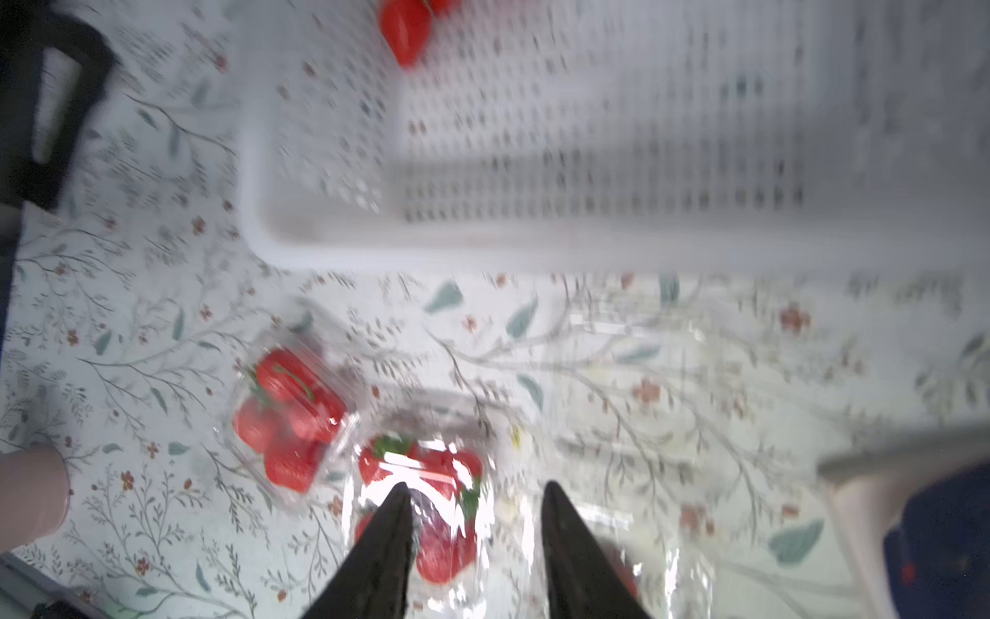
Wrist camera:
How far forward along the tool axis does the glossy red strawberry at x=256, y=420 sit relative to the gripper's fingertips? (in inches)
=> 5 inches.
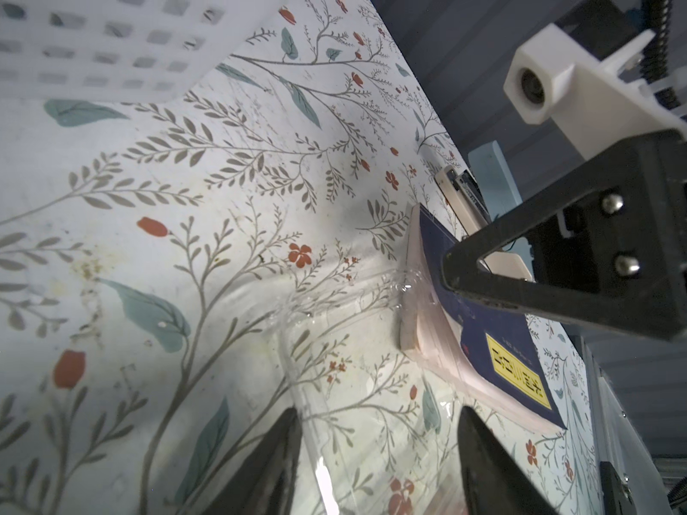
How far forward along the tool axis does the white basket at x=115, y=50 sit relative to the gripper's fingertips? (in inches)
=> 2 inches.
